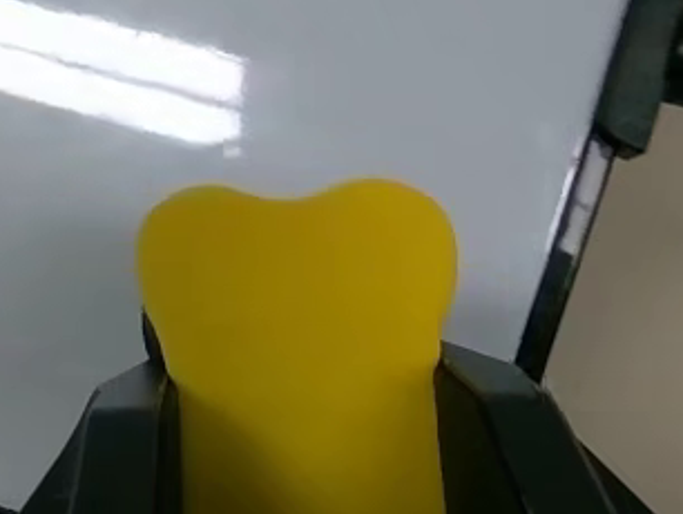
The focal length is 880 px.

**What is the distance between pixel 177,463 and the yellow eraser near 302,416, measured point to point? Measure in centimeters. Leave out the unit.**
1.4

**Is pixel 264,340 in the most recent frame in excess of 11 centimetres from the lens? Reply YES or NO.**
NO

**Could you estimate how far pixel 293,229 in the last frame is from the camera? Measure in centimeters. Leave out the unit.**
9.5

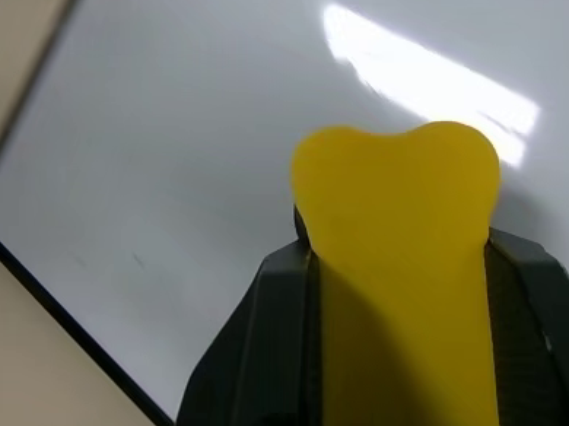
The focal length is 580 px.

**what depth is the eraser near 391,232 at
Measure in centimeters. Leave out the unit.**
8.8

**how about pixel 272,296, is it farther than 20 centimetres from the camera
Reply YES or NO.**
NO

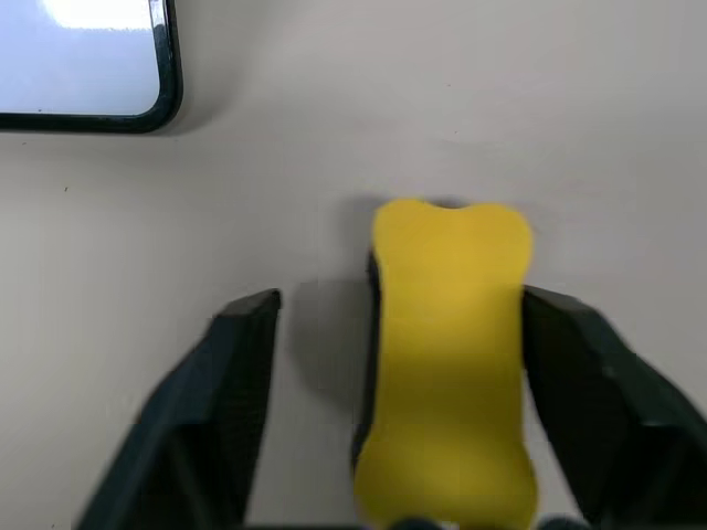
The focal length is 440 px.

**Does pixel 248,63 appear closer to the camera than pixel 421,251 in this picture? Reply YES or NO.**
NO

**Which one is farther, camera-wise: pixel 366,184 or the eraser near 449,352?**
pixel 366,184

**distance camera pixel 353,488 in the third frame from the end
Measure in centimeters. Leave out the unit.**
8.7

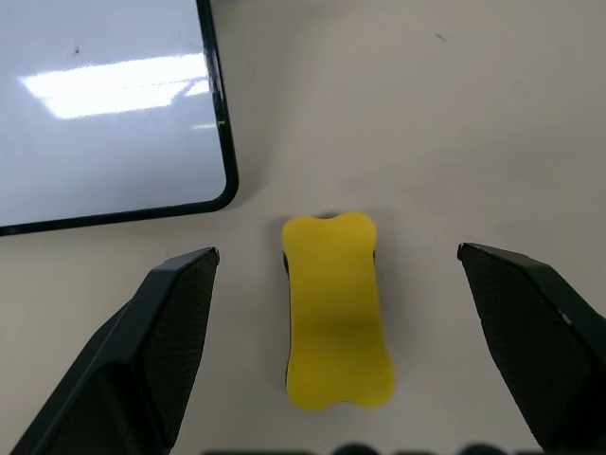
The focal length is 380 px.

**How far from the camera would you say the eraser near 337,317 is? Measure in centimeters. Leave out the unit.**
13.4

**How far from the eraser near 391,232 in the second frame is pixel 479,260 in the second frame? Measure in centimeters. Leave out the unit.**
1.4

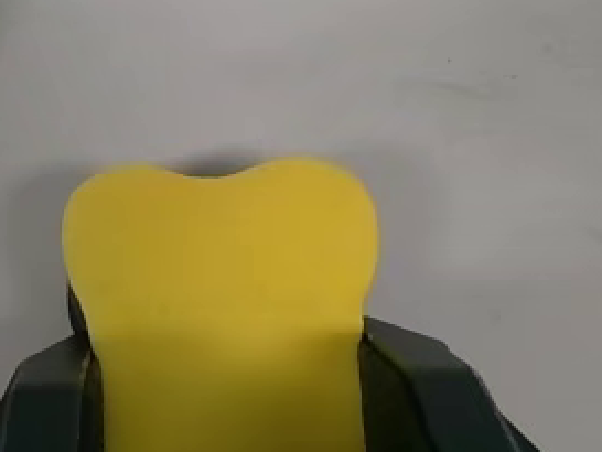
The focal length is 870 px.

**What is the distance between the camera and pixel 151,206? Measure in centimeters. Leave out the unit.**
9.2

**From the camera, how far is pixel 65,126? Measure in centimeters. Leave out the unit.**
11.0

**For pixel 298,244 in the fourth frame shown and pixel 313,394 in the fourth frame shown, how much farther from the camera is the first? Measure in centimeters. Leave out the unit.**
2.5

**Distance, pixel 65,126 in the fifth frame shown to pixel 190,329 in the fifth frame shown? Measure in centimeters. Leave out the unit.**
3.8

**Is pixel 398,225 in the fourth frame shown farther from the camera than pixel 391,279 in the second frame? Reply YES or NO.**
YES

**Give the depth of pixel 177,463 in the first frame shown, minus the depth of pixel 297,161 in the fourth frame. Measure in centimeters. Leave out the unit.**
-9.5

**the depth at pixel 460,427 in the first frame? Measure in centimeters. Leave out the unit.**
8.4

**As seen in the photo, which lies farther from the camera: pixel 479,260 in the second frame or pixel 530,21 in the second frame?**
pixel 530,21 in the second frame

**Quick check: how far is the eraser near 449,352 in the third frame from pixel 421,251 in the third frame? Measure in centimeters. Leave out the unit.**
2.6

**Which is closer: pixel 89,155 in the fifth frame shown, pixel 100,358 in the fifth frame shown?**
pixel 100,358 in the fifth frame shown

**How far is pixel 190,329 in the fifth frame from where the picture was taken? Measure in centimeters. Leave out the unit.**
8.8

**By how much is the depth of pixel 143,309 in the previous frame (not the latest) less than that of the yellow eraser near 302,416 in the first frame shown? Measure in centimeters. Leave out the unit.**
2.2

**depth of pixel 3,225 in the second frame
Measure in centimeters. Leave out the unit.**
18.9

